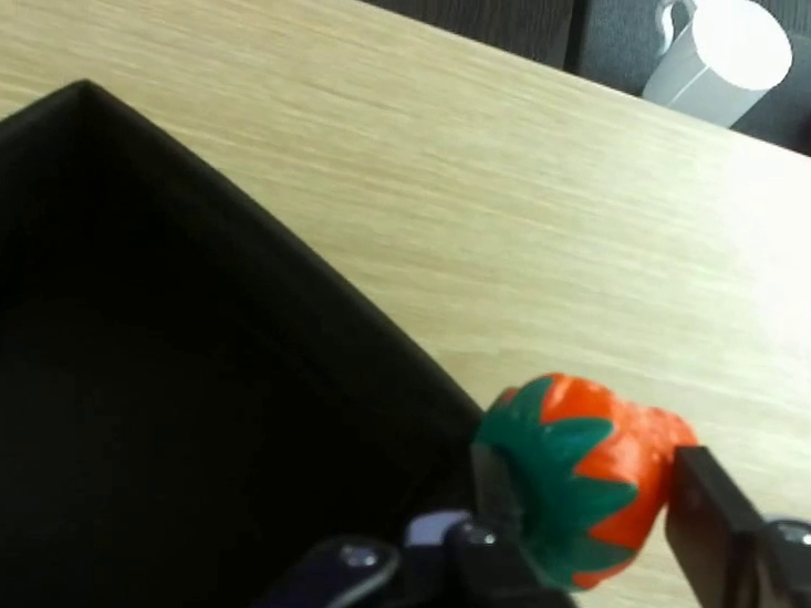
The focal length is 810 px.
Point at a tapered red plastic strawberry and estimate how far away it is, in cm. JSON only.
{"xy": [585, 479], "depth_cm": 15.4}
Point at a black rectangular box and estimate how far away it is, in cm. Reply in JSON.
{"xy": [137, 408], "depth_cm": 22.9}
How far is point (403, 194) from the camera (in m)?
0.274
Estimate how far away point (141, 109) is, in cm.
25.6
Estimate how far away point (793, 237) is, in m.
0.316
